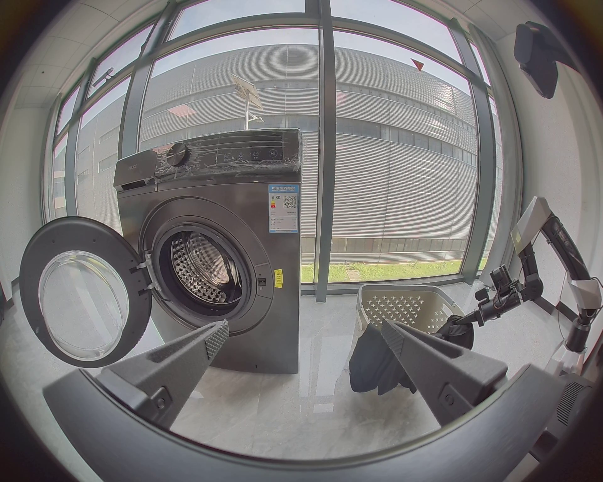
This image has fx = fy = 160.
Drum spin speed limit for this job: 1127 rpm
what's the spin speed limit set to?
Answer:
The spin speed limit is 1127 rpm.
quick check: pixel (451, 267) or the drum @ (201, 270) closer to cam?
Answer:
drum @ (201, 270)
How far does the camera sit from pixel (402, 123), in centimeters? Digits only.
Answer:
85.2
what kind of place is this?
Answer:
It's a bright indoor room with a shiny pale floor and tall windows.
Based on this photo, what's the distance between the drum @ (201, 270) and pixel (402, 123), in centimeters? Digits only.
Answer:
140.6
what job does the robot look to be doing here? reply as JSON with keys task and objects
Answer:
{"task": "handling laundry", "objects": ["washing machine", "basket", "dark cloth"]}
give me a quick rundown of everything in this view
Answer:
A dark front-loading washing machine stands with its round door open, next to a pale basket with dark cloth hanging over its edge. A robot arm reaches in from the right towards the basket, and two dark gripper fingers show at the bottom. Behind it all are tall windows facing a large grey building and a strip of grass.
